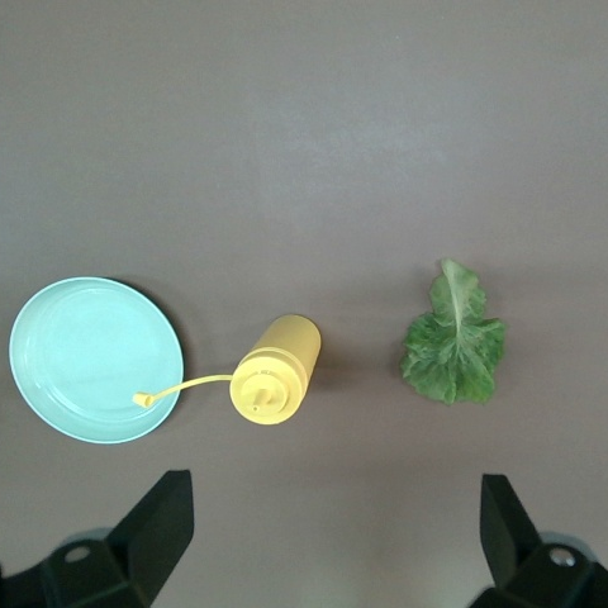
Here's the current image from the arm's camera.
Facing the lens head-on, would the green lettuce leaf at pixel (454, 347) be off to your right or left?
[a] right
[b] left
b
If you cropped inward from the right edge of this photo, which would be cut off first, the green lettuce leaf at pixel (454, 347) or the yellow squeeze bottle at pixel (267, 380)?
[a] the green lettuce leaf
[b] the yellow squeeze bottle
a
